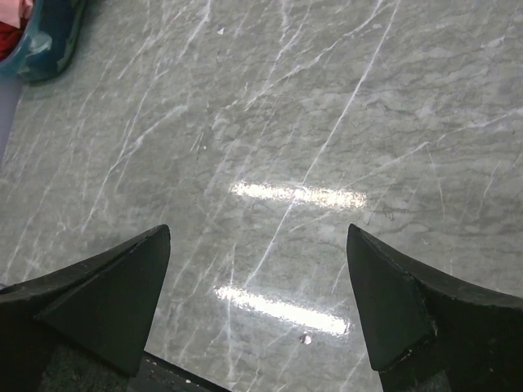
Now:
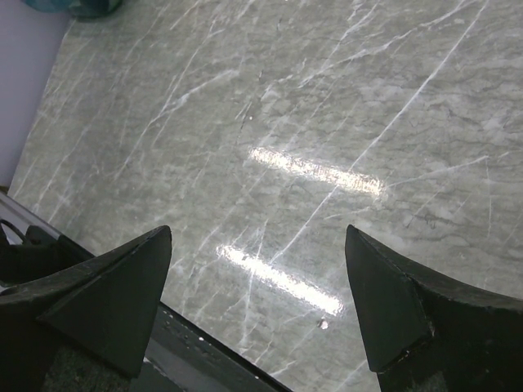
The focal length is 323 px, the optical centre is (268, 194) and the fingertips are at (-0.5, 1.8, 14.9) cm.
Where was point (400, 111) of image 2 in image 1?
[341, 115]
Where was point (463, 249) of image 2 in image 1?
[424, 235]
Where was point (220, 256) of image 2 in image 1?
[195, 289]
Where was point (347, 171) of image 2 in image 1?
[303, 181]
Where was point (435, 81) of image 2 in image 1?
[366, 82]
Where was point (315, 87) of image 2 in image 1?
[259, 108]
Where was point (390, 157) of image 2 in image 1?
[339, 159]
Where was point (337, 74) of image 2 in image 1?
[278, 92]
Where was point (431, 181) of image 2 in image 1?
[381, 175]
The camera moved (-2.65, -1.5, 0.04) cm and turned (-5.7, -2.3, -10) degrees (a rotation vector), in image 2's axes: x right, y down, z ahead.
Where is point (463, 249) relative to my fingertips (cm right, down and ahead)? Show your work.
In image 1: (424, 235)
Lens distortion: small
Corrected for the turn = (424, 235) rotated by (5.7, 2.3, 10) degrees = (431, 231)
Parallax in x = 431 - 463 = -32 px
Pixels from centre = 431 - 268 = 163 px
Depth = (focal length × move right - pixels from centre × move ahead) / parallax = (323 × (-2.65) - 163 × 0.04) / (-32) = (-855.95 - 6.52) / (-32) = -862.47 / (-32) = 27.0 cm
Right of the camera ≈ 16.6 cm
Down from the camera ≈ 4.7 cm
Offset = (right, down, depth) - fingertips = (16.6, 4.7, 27.0) - (-0.5, 1.8, 14.9) = (17.1, 2.9, 12.1) cm
Would closing now pinch that exact spot? no
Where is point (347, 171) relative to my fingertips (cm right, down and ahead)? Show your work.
In image 1: (303, 181)
Lens distortion: small
Corrected for the turn = (303, 181) rotated by (5.7, 2.3, 10) degrees = (321, 156)
Parallax in x = 321 - 347 = -26 px
Pixels from centre = 321 - 268 = 53 px
Depth = (focal length × move right - pixels from centre × move ahead) / parallax = (323 × (-2.65) - 53 × 0.04) / (-26) = (-855.95 - 2.12) / (-26) = -858.07 / (-26) = 33.0 cm
Right of the camera = (x - centre x) × depth / focal length = (347 - 268) × 33.0 / 323 = 8.1 cm
Down from the camera = (y - centre y) × depth / focal length = (171 - 194) × 33.0 / 323 = -2.3 cm
Offset = (right, down, depth) - fingertips = (8.1, -2.3, 33.0) - (-0.5, 1.8, 14.9) = (8.6, -4.1, 18.1) cm
Would closing now pinch that exact spot? no
